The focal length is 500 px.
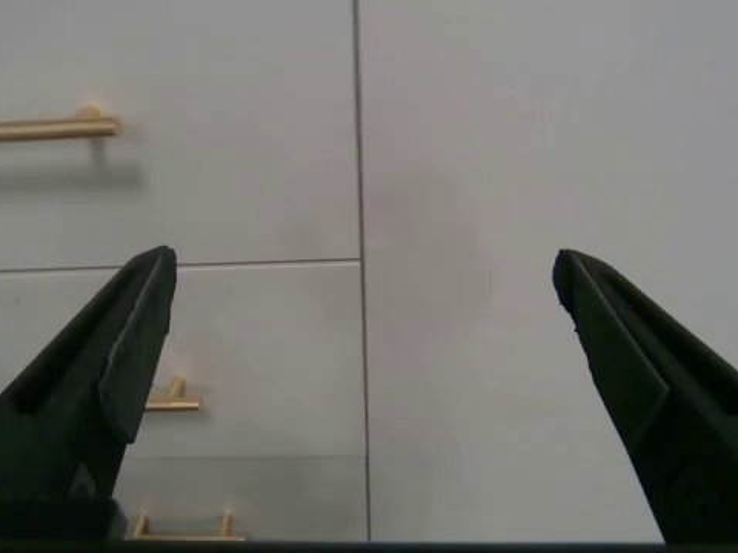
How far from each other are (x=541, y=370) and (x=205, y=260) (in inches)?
11.44

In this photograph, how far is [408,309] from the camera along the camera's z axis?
0.379 meters

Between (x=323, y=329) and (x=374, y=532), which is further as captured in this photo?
(x=374, y=532)

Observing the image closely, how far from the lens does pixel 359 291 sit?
364 mm

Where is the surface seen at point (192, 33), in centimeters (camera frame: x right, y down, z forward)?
(-8.9, -12.3, 24.6)

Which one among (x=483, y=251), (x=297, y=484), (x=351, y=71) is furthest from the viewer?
(x=297, y=484)

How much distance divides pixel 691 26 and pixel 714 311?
9.07 inches

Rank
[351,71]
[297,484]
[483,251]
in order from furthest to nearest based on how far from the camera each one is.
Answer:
[297,484]
[483,251]
[351,71]

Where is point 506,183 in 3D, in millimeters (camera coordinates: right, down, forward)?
(84, -58, 317)

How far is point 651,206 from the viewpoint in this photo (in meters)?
0.336

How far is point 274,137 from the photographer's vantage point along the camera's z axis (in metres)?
0.285

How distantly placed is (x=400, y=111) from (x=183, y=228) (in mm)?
155

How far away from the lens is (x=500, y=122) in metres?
0.290

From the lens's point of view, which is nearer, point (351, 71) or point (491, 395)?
point (351, 71)

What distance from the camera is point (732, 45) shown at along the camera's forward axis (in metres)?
0.273

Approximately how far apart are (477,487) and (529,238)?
0.337m

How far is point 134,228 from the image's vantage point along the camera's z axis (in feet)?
1.033

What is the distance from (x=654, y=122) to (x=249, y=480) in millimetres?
476

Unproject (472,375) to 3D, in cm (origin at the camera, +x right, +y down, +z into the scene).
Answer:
(8.7, 8.4, 43.5)

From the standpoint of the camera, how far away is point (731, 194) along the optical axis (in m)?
0.335

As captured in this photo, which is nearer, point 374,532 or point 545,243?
point 545,243

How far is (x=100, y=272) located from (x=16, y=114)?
114 millimetres

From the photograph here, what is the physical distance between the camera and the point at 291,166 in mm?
298
